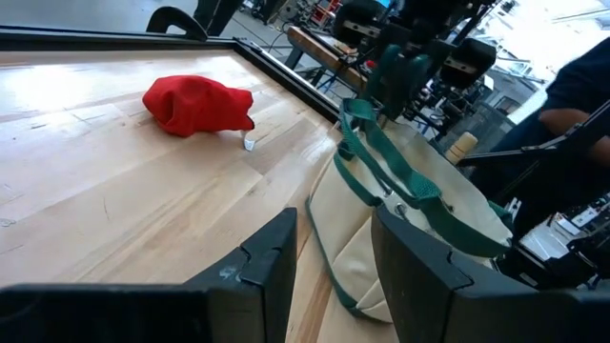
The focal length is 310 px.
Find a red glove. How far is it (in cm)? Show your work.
Location: (193, 105)
Endpoints: (148, 108), (252, 101)
Apparent size = sqrt((252 - 148)**2 + (108 - 101)**2) = 104 px
True size ~ 12.5 cm
Depth = focal length * true size / apparent size = 310 * 12.5 / 104 = 37.3 cm
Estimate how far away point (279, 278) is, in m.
0.073
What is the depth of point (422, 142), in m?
0.356
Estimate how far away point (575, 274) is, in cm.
76.9
